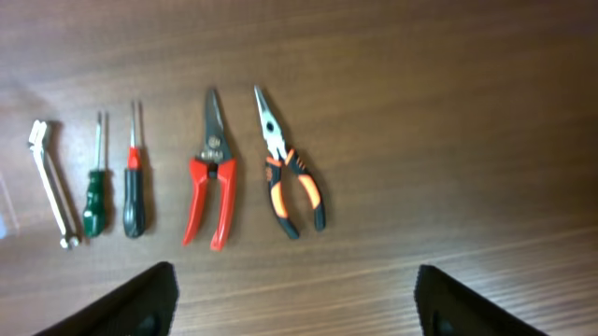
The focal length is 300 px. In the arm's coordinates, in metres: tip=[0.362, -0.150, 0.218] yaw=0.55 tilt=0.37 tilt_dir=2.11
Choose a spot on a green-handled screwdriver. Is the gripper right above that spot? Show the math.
Green-handled screwdriver: pixel (94, 213)
Where the gripper would land: (296, 185)
Offset right in the image: about -0.219 m
Offset up in the image: about -0.031 m
Image right, in the arm's axes = (cos(yaw), sin(yaw)) = (cos(0.55), sin(0.55)) = (0.853, 0.523)
Image up, in the arm's axes = (-sin(yaw), cos(yaw)) = (-0.523, 0.853)
Move = offset right * image right + offset up * image up = -0.219 * (0.853, 0.523) + (-0.031) * (-0.523, 0.853) = (-0.171, -0.141) m
New position = tip + move = (0.362, -0.150) + (-0.171, -0.141) = (0.191, -0.291) m
Length of the move = sqrt((-0.171)^2 + (-0.141)^2) = 0.222 m
Lined up (within 0.02 m)? 0.222 >= 0.02, so no
